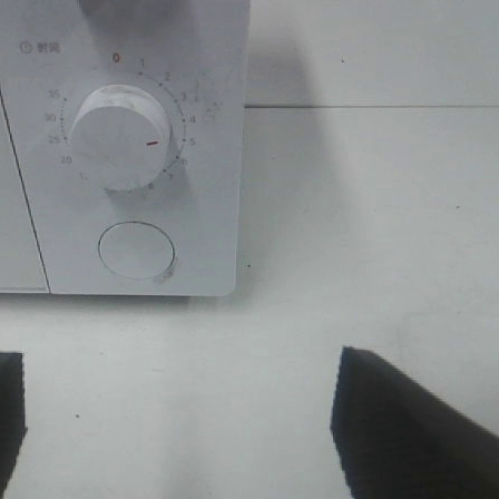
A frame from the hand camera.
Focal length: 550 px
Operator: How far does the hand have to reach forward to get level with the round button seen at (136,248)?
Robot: 13.8 cm from the fingertips.
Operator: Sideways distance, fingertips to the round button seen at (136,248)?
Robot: Close to 1.7 cm left.
